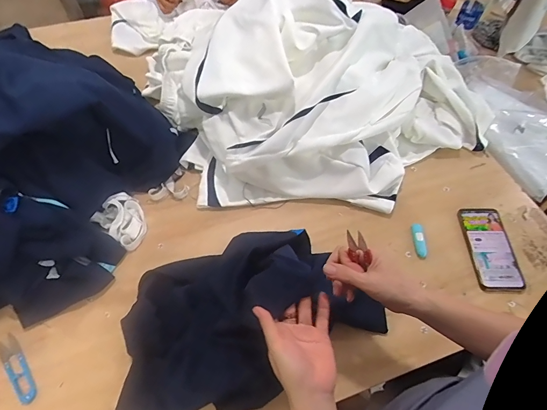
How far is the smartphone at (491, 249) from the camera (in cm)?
64.1
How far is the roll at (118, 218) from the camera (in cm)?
66.3
